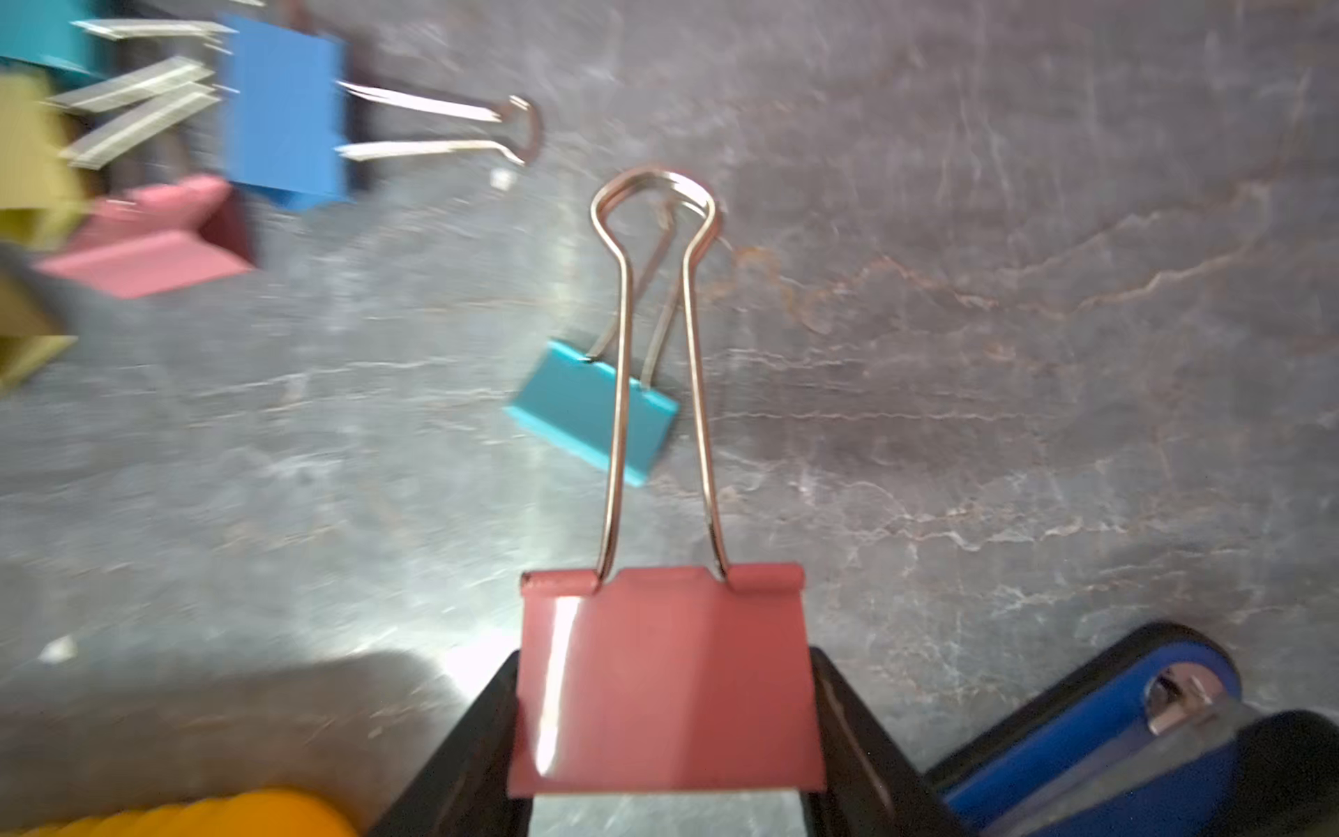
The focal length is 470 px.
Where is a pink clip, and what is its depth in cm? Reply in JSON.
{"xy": [164, 239], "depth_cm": 15.7}
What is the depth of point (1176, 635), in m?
0.17
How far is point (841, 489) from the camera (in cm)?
17.5
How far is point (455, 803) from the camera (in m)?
0.06
